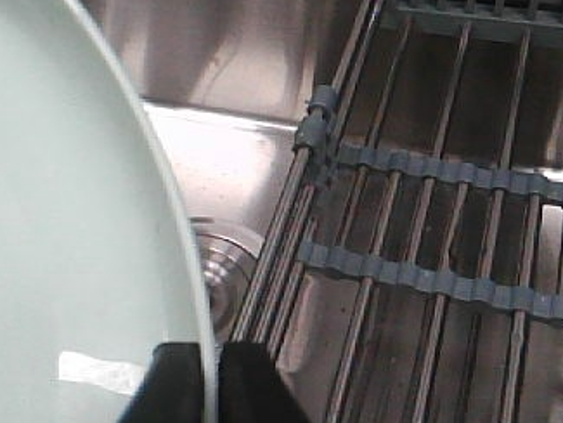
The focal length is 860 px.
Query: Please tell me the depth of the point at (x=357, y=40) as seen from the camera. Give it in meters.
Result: ~0.454 meters.
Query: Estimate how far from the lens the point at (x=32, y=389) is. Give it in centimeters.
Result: ~15.3 centimeters.
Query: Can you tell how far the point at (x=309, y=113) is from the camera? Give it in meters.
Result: ~0.414 meters.
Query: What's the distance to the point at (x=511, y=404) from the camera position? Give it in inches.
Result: ~16.4 inches.
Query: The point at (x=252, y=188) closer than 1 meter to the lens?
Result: Yes.
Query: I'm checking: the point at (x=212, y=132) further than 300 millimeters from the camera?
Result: Yes.
